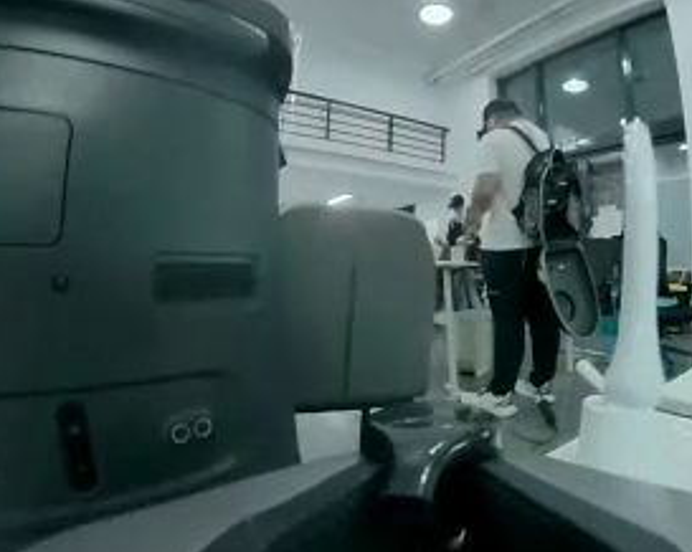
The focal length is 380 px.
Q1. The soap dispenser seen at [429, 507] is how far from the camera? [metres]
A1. 0.084 metres.

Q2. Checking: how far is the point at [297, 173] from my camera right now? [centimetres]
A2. 533.9 centimetres.

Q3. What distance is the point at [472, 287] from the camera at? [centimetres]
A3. 226.4 centimetres.

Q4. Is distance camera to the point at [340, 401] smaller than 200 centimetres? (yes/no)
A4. Yes.

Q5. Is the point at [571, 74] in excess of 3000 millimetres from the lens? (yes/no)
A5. Yes.

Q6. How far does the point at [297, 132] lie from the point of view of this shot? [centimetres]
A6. 521.0 centimetres.

